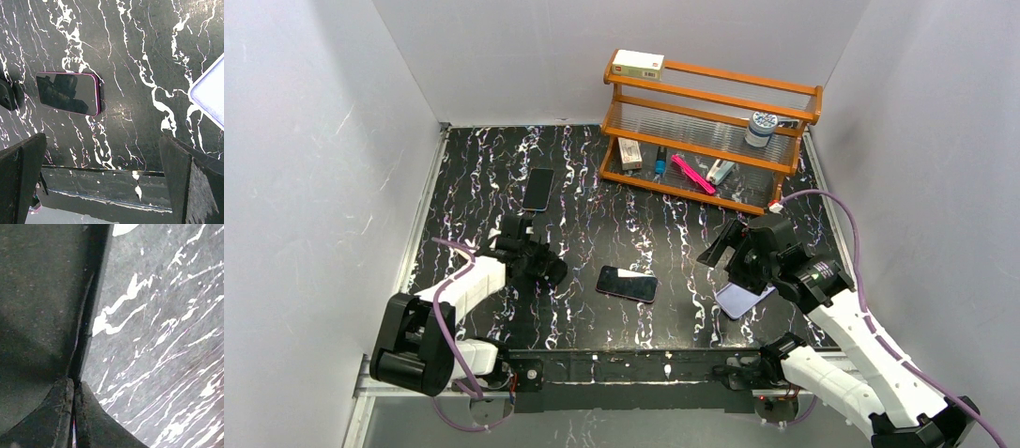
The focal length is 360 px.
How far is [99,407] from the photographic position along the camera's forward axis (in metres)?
0.110

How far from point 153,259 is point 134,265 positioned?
0.44 inches

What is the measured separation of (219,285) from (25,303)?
0.444 ft

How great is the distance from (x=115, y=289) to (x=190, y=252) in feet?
0.156

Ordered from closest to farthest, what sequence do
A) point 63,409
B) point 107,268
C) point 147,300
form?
point 63,409 → point 107,268 → point 147,300

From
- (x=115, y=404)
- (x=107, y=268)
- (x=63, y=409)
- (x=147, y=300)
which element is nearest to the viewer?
(x=63, y=409)

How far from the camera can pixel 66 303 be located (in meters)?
0.146

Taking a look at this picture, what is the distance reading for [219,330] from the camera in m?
0.267

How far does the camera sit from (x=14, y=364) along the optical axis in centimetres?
14.6

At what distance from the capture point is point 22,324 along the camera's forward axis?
137 millimetres

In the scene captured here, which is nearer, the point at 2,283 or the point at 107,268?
the point at 2,283

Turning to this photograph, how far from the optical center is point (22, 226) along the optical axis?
0.115 metres

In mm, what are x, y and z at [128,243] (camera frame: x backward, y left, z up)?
(-154, -7, 39)

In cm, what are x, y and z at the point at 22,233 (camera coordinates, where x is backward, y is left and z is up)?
(-11.6, 3.0, 3.4)

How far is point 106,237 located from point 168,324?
9.0 centimetres

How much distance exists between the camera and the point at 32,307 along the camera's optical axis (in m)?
0.136

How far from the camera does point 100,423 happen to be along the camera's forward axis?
0.314 feet

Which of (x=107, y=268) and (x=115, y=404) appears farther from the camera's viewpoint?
(x=115, y=404)

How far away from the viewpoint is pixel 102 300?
16.5 centimetres

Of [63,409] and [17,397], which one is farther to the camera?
[17,397]

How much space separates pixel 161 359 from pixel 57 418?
146 mm

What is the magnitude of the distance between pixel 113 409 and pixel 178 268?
10.3 cm

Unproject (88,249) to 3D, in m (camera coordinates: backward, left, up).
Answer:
(-0.136, 0.009, 0.033)
